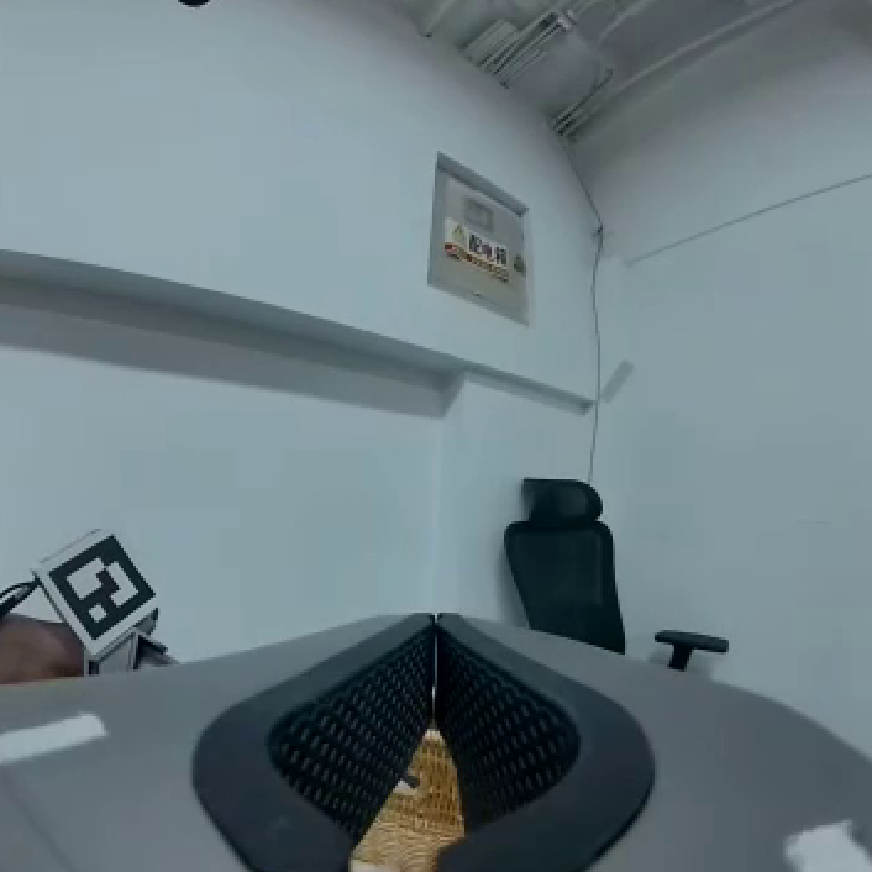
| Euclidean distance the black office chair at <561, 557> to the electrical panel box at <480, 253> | 1047 mm |
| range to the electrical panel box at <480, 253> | 1196 mm |
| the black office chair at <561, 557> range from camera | 1116 mm |
